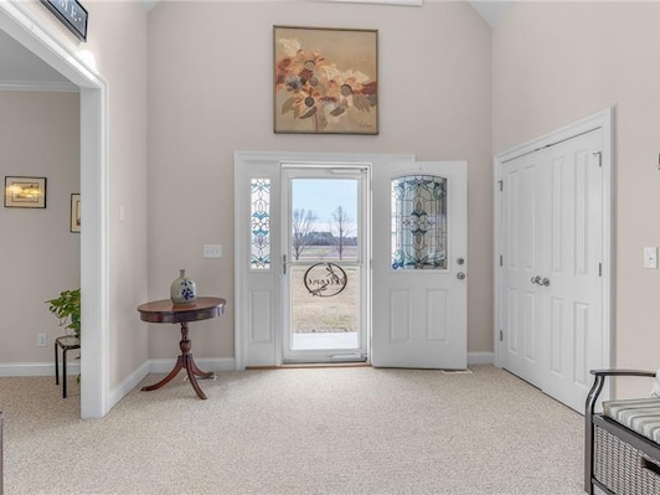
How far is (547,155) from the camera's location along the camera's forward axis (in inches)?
129

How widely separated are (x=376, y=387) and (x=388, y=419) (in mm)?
637

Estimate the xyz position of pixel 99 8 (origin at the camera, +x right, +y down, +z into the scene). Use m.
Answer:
(-1.65, -1.71, 2.81)

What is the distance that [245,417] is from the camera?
2.79 metres

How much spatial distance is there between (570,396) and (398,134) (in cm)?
270

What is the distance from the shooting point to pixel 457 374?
3.77 m

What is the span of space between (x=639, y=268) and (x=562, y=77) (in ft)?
5.19

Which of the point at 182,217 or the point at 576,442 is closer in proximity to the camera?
the point at 576,442

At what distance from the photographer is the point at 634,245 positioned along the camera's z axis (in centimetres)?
253

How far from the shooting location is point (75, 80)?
258 cm

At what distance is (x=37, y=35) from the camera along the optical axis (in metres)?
2.07

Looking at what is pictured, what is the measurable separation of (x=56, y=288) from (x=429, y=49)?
432 cm

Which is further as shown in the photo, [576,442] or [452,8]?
[452,8]

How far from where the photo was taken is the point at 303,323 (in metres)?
4.26

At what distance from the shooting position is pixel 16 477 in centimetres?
205

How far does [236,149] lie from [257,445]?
2.65m

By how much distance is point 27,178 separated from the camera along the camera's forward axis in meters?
3.63

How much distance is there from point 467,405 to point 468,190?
2084mm

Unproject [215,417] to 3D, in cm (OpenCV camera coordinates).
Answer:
(-81, 120, 279)

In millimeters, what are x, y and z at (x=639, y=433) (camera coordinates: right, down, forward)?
(1305, 786, 1724)

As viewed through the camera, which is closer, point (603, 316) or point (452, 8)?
point (603, 316)
